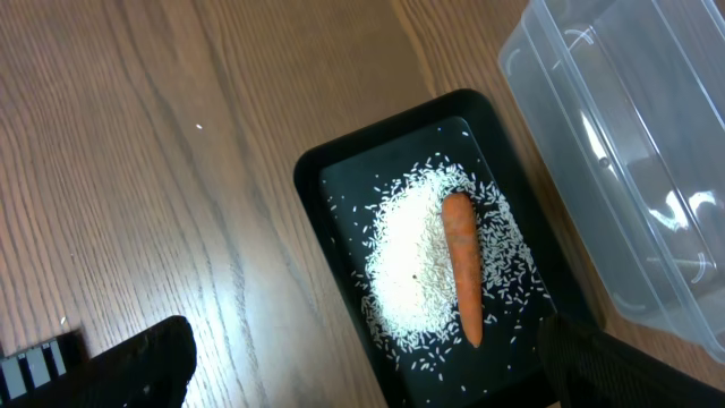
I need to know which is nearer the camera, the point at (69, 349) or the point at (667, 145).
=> point at (69, 349)
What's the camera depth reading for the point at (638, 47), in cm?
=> 37.8
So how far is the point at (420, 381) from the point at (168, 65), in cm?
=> 38.6
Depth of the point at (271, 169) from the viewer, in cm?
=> 35.1
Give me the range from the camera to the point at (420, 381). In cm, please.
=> 33.0
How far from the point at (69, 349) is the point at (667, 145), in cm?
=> 59.8
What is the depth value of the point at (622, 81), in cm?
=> 37.7
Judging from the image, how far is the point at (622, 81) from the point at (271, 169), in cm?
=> 36.9
